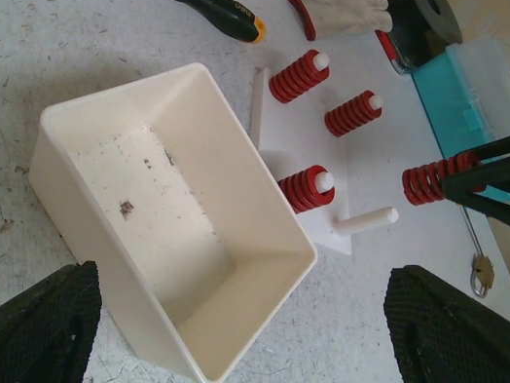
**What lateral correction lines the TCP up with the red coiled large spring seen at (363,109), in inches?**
Should be 4.5 inches to the right.

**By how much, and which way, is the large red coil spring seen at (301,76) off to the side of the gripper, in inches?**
Roughly 1.9 inches to the right for the large red coil spring seen at (301,76).

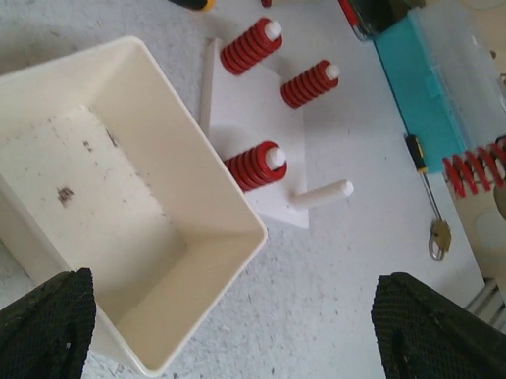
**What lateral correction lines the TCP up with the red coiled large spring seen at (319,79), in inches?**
Should be 3.0 inches to the right.

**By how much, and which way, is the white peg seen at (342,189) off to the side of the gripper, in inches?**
Roughly 3.2 inches to the right for the white peg seen at (342,189).

